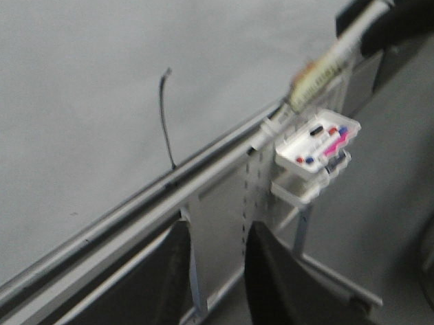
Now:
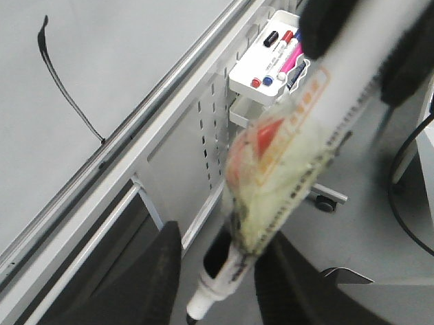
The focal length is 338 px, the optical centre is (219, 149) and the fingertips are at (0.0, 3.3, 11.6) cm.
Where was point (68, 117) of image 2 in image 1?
[159, 138]
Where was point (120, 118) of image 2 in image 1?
[189, 152]
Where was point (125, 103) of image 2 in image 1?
[196, 142]
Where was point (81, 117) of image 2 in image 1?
[166, 142]
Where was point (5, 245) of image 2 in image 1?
[87, 222]
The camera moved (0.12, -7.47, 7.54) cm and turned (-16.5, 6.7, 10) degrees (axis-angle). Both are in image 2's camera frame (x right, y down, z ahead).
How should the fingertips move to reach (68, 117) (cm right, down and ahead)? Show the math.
Same point in image 1: (159, 138)
Lens distortion: small
Without the rotation = (159, 138) rotated by (16.5, -6.7, -10) degrees = (103, 51)
Shift in y = 51 - 117 = -66 px
Pixels from centre = 51 - 149 = -98 px
Depth = (focal length * move down - pixels from centre * move ahead) / shift = (338 * (-7.47) - (-98) * 7.54) / (-66) = (-2524.86 - (-738.92)) / (-66) = -1785.94 / (-66) = 27.1 cm
Right of the camera: about -11.9 cm
Down from the camera: about -2.5 cm
From the fingertips = (right, down, depth) - fingertips = (-11.9, -2.5, 27.1) - (0.0, 3.3, 11.6) = (-11.9, -5.8, 15.5) cm
Between the fingers? no
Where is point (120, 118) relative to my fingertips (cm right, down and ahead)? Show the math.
Same point in image 1: (189, 152)
Lens distortion: small
Without the rotation = (189, 152) rotated by (16.5, -6.7, -10) degrees = (139, 61)
Shift in y = 61 - 118 = -57 px
Pixels from centre = 61 - 149 = -88 px
Depth = (focal length * move down - pixels from centre * move ahead) / shift = (338 * (-7.47) - (-88) * 7.54) / (-57) = (-2524.86 - (-663.52)) / (-57) = -1861.34 / (-57) = 32.7 cm
Right of the camera = (x - centre x) * depth / focal length = (120 - 219) * 32.7 / 338 = -9.6 cm
Down from the camera = (y - centre y) * depth / focal length = (118 - 149) * 32.7 / 338 = -3.0 cm
From the fingertips = (right, down, depth) - fingertips = (-9.6, -3.0, 32.7) - (0.0, 3.3, 11.6) = (-9.6, -6.3, 21.1) cm
Between the fingers? no
